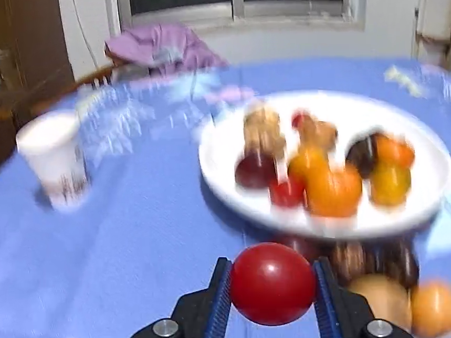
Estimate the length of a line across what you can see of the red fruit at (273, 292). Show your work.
Real size ≈ 3.0 cm
Endpoints: (273, 242), (273, 326)
Size in the image = 326 - 242 = 84 px
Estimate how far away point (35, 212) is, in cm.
28.6
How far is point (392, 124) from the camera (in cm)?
38.1
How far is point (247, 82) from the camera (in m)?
0.557
